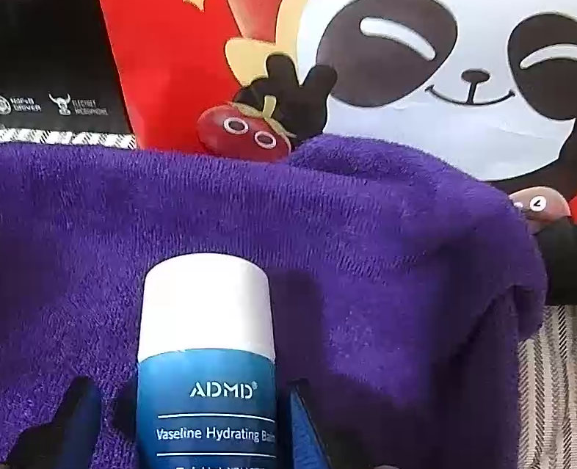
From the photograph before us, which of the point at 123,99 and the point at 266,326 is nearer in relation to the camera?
the point at 266,326

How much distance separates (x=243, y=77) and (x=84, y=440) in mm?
111

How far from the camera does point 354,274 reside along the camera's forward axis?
0.141 metres

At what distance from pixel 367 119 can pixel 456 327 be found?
6.8cm

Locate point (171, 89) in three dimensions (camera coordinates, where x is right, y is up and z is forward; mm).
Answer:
(-37, 49, 142)

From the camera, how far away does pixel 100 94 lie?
0.168m

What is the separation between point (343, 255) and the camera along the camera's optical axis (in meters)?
0.139

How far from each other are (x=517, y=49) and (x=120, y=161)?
125 mm

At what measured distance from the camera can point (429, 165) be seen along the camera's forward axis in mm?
131

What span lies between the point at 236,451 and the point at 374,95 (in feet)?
0.342

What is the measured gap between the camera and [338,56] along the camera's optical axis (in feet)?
0.401

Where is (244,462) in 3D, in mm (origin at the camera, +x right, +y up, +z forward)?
(-8, -50, 90)

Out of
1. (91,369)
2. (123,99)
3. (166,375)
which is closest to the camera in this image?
(166,375)

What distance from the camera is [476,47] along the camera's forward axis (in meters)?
0.113

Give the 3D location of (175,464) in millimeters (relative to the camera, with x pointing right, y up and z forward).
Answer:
(-23, -50, 86)

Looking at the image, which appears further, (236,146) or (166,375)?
(236,146)

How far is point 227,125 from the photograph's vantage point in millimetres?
148

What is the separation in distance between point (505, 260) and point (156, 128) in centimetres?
12.5

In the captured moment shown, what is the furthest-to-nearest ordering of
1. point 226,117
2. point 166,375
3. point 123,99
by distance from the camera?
point 123,99 → point 226,117 → point 166,375

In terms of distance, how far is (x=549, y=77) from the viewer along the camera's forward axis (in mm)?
116

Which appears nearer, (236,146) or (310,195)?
(310,195)

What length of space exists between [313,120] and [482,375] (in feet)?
0.300

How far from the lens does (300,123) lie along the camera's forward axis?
0.468ft
